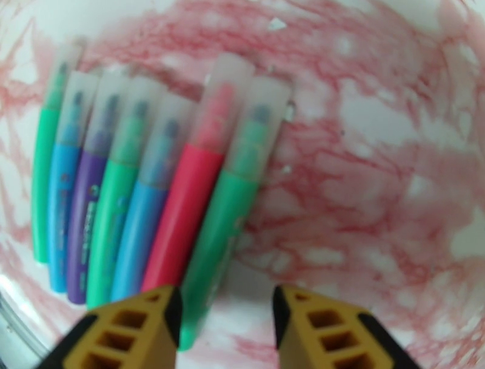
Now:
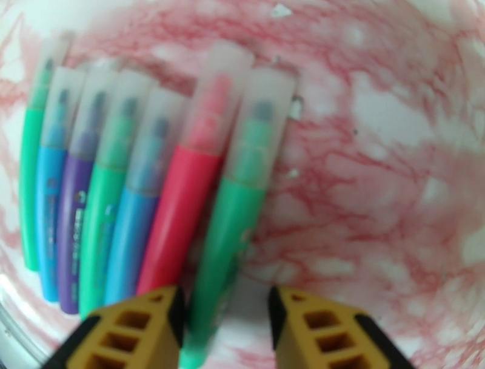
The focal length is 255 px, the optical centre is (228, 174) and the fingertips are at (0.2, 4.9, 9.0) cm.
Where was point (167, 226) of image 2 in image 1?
[175, 217]
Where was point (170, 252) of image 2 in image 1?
[176, 240]
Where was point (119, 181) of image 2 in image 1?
[131, 176]
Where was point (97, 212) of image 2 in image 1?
[109, 204]
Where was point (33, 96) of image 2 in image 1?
[48, 97]
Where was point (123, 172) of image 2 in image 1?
[135, 168]
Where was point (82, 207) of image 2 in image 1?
[95, 200]
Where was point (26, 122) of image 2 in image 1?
[41, 121]
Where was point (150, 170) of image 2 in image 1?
[161, 166]
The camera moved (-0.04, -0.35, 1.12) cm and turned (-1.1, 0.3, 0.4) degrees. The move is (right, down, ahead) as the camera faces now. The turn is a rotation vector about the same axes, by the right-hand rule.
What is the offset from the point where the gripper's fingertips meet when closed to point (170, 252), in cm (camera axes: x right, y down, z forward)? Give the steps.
Same point in image 1: (176, 240)
Lens distortion: small
Without the rotation = (176, 240) rotated by (1.1, -0.3, -0.4) degrees = (175, 235)
Shift in y = 235 - 252 = -17 px
Pixels from centre = 235 - 174 = 61 px
Depth = (focal length · move down - pixels from centre · move ahead) / shift = (255 · (-0.35) - 61 · 1.12) / (-17) = (-89.25 - 68.32) / (-17) = -157.57 / (-17) = 9.3 cm
Right of the camera ≈ -2.3 cm
Down from the camera ≈ 3.0 cm
From the fingertips = (right, down, depth) - fingertips = (-2.3, 3.0, 9.3) - (0.2, 4.9, 9.0) = (-2.5, -1.9, 0.3) cm
Would the fingertips close on that exact spot? maybe
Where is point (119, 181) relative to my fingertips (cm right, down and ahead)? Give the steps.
Same point in image 1: (131, 176)
Lens distortion: too large to triangulate
Estimated depth ≈ 8.6 cm
Right of the camera ≈ -3.9 cm
Down from the camera ≈ 0.2 cm
From the fingertips = (right, down, depth) - fingertips = (-3.9, 0.2, 8.6) - (0.2, 4.9, 9.0) = (-4.1, -4.7, -0.4) cm
Would the fingertips close on that exact spot? no
